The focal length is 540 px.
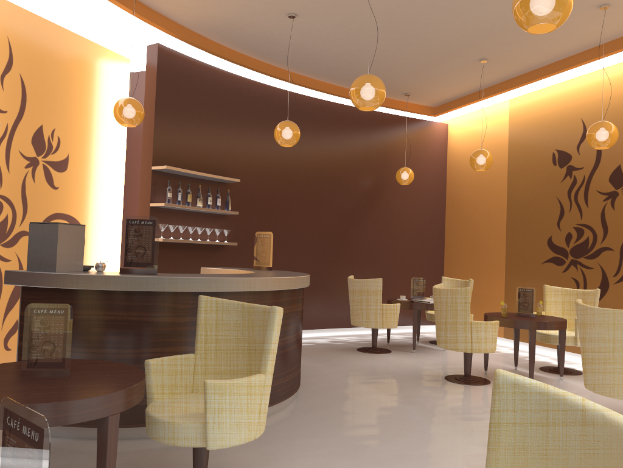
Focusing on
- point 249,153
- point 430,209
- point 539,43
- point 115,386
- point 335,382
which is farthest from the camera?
point 430,209

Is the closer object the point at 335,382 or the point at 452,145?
the point at 335,382

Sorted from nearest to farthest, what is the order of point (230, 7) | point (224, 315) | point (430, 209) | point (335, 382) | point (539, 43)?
point (224, 315) < point (335, 382) < point (230, 7) < point (539, 43) < point (430, 209)

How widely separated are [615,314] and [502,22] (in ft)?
12.4

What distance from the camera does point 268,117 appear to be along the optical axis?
8080 millimetres

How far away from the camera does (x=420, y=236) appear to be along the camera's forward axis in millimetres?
9673

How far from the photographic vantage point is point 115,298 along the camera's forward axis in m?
3.61

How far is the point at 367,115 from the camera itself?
9.21 metres

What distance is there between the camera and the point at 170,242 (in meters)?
6.79

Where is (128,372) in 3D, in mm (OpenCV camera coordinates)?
(-894, 674, 2637)

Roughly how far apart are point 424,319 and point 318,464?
6.67 metres

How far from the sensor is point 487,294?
8835 millimetres

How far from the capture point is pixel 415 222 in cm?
964

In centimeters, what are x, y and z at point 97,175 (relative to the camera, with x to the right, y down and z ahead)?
(-268, -73, 674)

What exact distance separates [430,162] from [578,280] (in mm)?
3487

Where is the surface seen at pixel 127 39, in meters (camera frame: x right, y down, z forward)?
(-2.30, -2.42, 6.75)

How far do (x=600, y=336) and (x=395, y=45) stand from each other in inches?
176

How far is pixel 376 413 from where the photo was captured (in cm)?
445

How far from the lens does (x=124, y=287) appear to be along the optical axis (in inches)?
141

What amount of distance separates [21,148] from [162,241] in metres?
1.78

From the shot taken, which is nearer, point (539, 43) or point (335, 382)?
point (335, 382)

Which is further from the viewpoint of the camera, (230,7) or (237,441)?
(230,7)

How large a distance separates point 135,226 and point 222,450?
163cm
